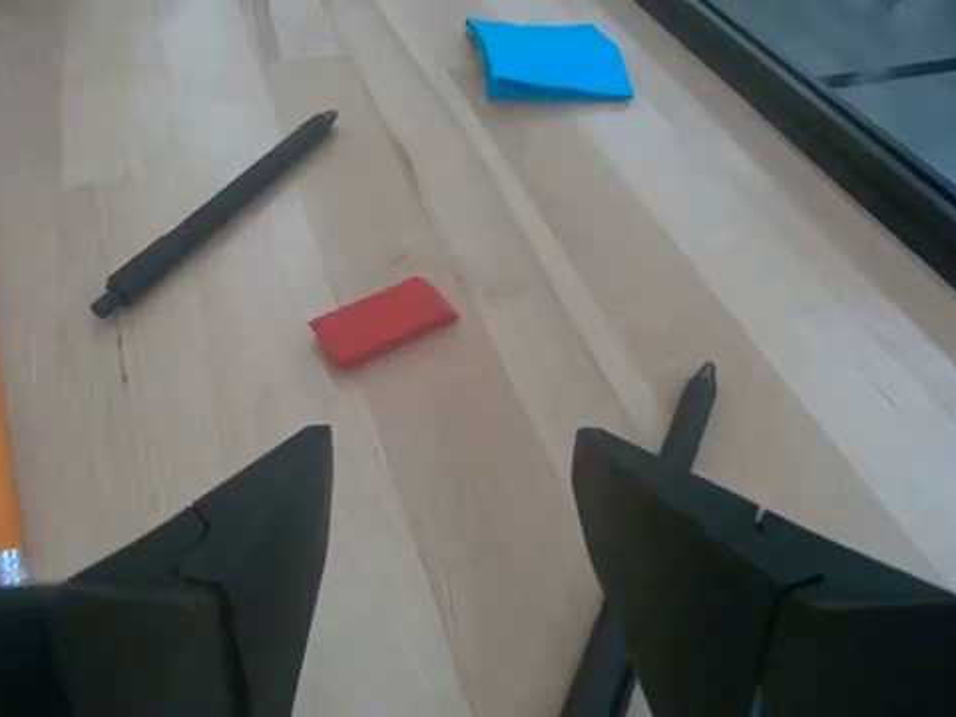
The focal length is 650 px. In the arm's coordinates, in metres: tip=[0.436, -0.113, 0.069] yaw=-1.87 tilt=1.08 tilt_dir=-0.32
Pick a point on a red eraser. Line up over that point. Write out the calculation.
Red eraser: pixel (369, 327)
Where the gripper would land: (427, 626)
Gap right in the image ≈ -0.018 m
Gap up in the image ≈ 0.094 m
Image right, in the arm's axes = (cos(yaw), sin(yaw)) = (cos(-1.87), sin(-1.87)) = (-0.295, -0.956)
Image up, in the arm's axes = (-sin(yaw), cos(yaw)) = (0.956, -0.295)
Move = gap right × image right + gap up × image up = -0.018 × (-0.295, -0.956) + 0.094 × (0.956, -0.295) = (0.095, -0.011) m
New position = tip + move = (0.436, -0.113) + (0.095, -0.011) = (0.531, -0.124) m
Length of the move = √(0.095² + (-0.011)²) = 0.096 m
Lined up to begin with (within 0.02 m)? 0.096 ≥ 0.02, so no
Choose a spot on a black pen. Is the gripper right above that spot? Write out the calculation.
Black pen: pixel (148, 267)
Where the gripper would land: (427, 626)
Gap right in the image ≈ -0.098 m
Gap up in the image ≈ 0.116 m
Image right, in the arm's axes = (cos(yaw), sin(yaw)) = (cos(-1.87), sin(-1.87)) = (-0.295, -0.956)
Image up, in the arm's axes = (-sin(yaw), cos(yaw)) = (0.956, -0.295)
Move = gap right × image right + gap up × image up = -0.098 × (-0.295, -0.956) + 0.116 × (0.956, -0.295) = (0.140, 0.059) m
New position = tip + move = (0.436, -0.113) + (0.140, 0.059) = (0.576, -0.054) m
Length of the move = √(0.140² + 0.059²) = 0.152 m
Lined up (within 0.02 m)? 0.152 ≥ 0.02, so no
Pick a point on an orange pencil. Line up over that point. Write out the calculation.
Orange pencil: pixel (0, 506)
Where the gripper would land: (427, 626)
Gap right in the image ≈ -0.116 m
Gap up in the image ≈ 0.026 m
Image right, in the arm's axes = (cos(yaw), sin(yaw)) = (cos(-1.87), sin(-1.87)) = (-0.295, -0.956)
Image up, in the arm's axes = (-sin(yaw), cos(yaw)) = (0.956, -0.295)
Move = gap right × image right + gap up × image up = -0.116 × (-0.295, -0.956) + 0.026 × (0.956, -0.295) = (0.059, 0.103) m
New position = tip + move = (0.436, -0.113) + (0.059, 0.103) = (0.495, -0.010) m
Length of the move = √(0.059² + 0.103²) = 0.119 m
Lined up to begin with (within 0.02 m)? 0.119 ≥ 0.02, so no
